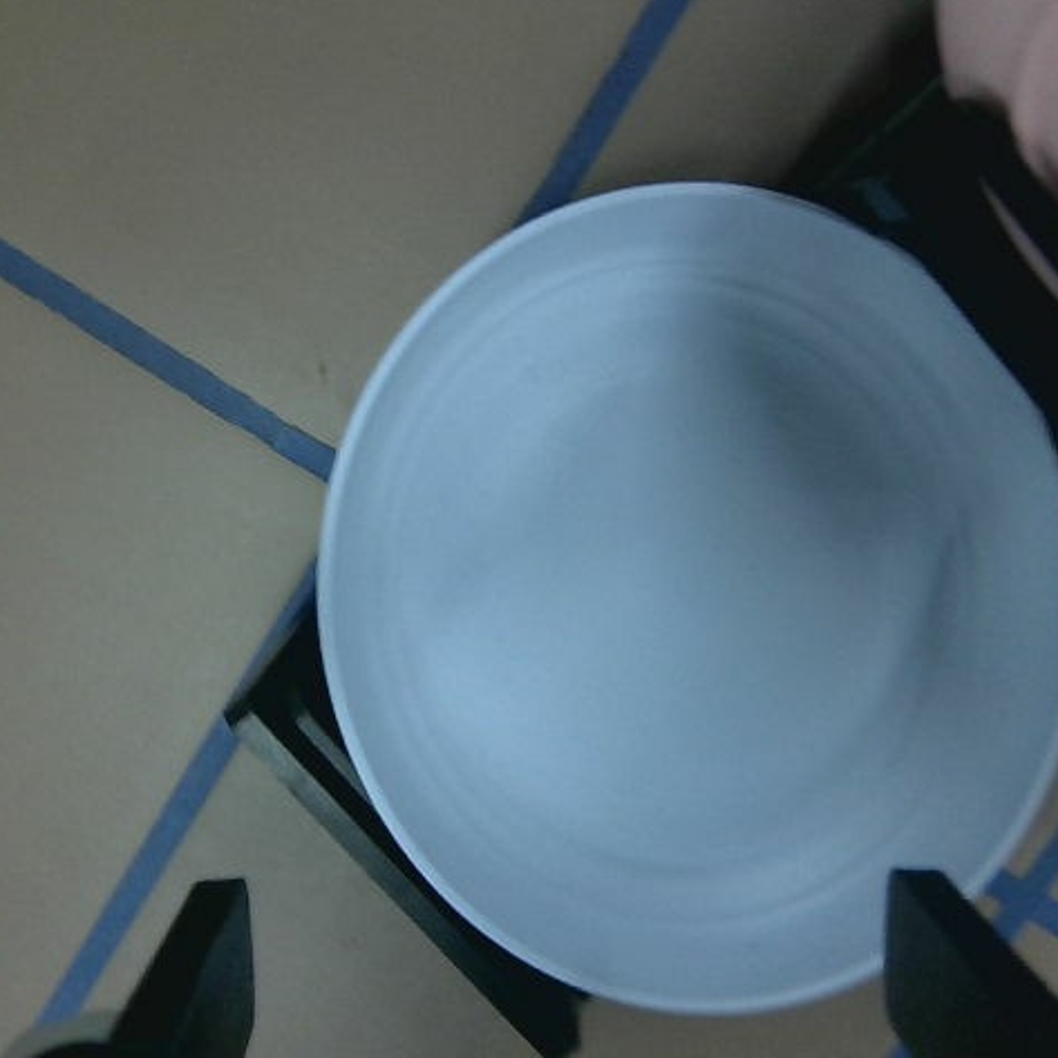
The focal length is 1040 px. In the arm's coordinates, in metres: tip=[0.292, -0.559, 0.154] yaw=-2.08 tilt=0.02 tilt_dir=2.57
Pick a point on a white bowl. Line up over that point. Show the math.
White bowl: at (705, 587)
Spot straight below the gripper: (529, 672)
Gap right in the image ≈ 0.050 m
Gap up in the image ≈ 0.021 m
Image right, in the arm's axes = (cos(yaw), sin(yaw)) = (cos(-2.08), sin(-2.08)) = (-0.487, -0.873)
Image up, in the arm's axes = (-sin(yaw), cos(yaw)) = (0.873, -0.487)
Move = gap right × image right + gap up × image up = 0.050 × (-0.487, -0.873) + 0.021 × (0.873, -0.487) = (-0.006, -0.054) m
Target = tip + move = (0.292, -0.559) + (-0.006, -0.054) = (0.286, -0.613) m
Length of the move = √((-0.006)² + (-0.054)²) = 0.054 m
Lined up to begin with (within 0.02 m)? 0.054 ≥ 0.02, so no
